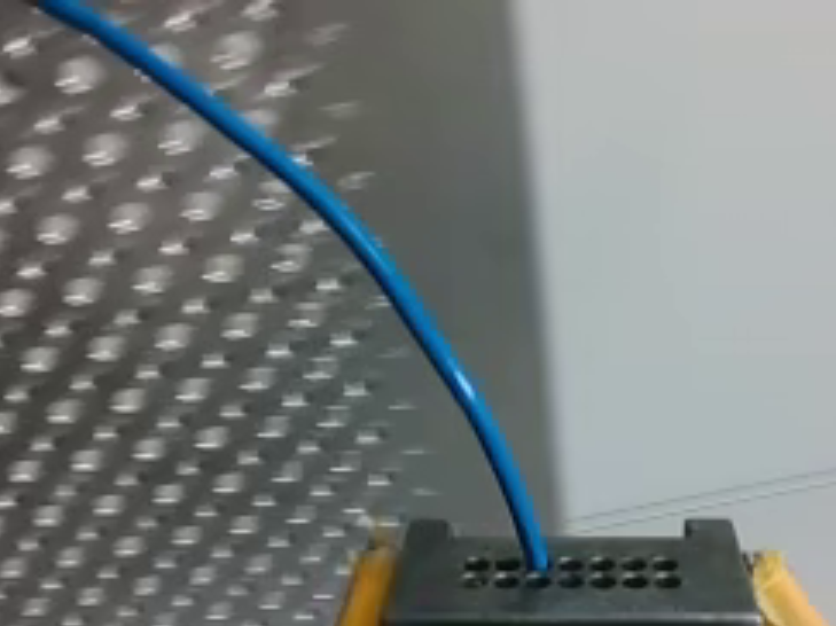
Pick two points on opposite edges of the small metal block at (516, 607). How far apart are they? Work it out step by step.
Actual size ~ 4.3 cm
Opposite edges: (387, 607), (755, 607)
Apparent size = 755 - 387 = 368 px
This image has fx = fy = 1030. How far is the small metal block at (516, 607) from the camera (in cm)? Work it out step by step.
Depth = focal length * actual size / apparent size = 1030 * 4.3 / 368 = 12.0 cm
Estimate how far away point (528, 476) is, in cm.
37.5
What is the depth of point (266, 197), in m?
0.294
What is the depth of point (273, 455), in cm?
35.1
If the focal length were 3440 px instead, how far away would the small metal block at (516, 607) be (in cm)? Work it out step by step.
Depth = focal length * actual size / apparent size = 3440 * 4.3 / 368 = 40.2 cm
